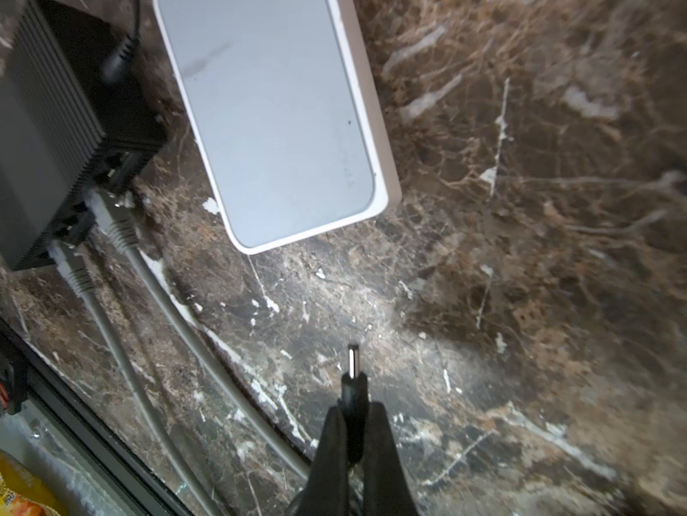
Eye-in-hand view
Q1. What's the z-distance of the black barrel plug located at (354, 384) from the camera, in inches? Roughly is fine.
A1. 3 inches

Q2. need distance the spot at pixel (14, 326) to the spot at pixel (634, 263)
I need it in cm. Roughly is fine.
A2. 44 centimetres

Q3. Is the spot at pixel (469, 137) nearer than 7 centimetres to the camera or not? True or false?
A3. false

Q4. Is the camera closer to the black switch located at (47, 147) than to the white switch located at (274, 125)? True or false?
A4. false

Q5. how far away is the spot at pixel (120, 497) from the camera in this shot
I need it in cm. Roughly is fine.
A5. 26 centimetres

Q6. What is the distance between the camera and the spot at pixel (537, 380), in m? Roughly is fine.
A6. 0.11 metres

